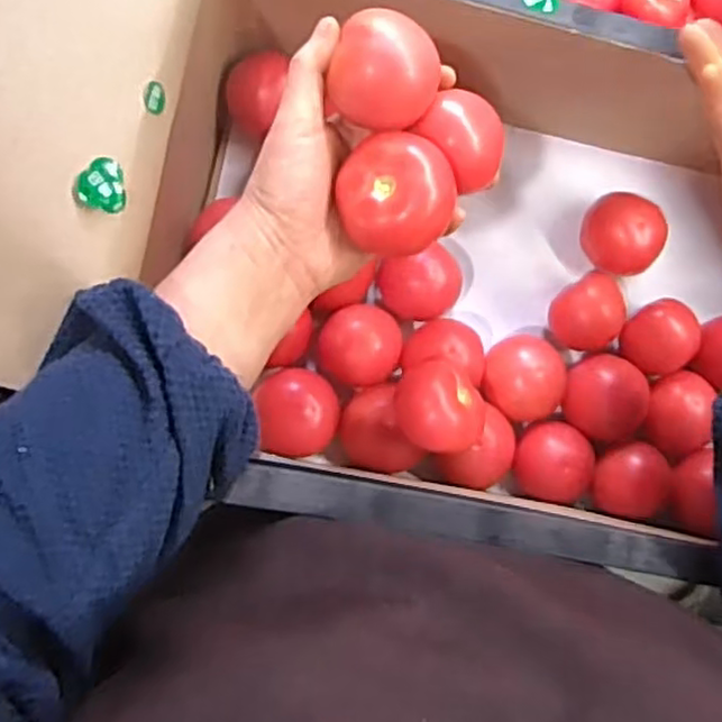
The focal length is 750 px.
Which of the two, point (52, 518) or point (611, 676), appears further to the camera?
point (52, 518)

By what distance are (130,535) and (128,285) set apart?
0.11m

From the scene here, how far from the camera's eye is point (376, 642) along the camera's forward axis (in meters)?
0.28

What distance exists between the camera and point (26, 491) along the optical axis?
0.32 meters

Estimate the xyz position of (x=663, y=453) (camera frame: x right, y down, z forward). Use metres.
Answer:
(0.227, 0.068, 0.541)

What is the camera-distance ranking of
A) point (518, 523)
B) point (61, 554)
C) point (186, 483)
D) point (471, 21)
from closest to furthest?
point (61, 554)
point (186, 483)
point (518, 523)
point (471, 21)

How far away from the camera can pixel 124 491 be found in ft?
1.11

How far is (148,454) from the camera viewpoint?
13.62 inches

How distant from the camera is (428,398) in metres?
0.47

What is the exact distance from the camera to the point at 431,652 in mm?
274

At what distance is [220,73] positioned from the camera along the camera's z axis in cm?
53.8

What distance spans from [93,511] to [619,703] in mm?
219

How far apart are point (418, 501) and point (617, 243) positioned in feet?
0.89

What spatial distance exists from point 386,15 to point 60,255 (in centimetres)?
20.1

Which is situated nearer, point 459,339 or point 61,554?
point 61,554

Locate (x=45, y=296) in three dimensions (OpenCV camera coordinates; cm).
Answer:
(-15.1, -3.2, 39.0)

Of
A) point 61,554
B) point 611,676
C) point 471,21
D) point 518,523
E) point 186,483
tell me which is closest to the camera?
point 611,676

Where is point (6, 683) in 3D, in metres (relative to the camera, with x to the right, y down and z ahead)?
(-0.128, 0.118, 0.302)

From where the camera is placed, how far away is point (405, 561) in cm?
35.1

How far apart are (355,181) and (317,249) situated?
0.04 meters

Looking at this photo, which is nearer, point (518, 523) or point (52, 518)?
point (52, 518)

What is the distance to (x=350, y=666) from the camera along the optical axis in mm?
260

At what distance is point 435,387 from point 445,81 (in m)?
0.18
